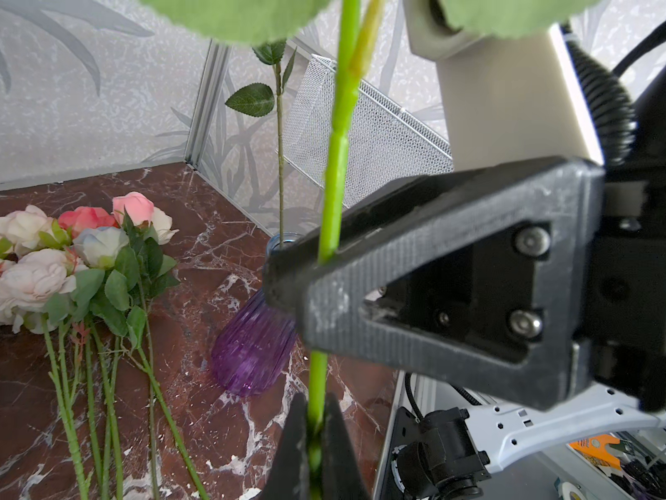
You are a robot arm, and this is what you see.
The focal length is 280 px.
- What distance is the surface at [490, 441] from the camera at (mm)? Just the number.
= 353
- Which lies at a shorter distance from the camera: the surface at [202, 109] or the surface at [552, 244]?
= surface at [552, 244]
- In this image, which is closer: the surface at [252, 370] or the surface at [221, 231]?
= surface at [252, 370]
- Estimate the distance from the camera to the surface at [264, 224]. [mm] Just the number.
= 781
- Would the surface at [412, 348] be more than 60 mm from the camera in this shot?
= yes
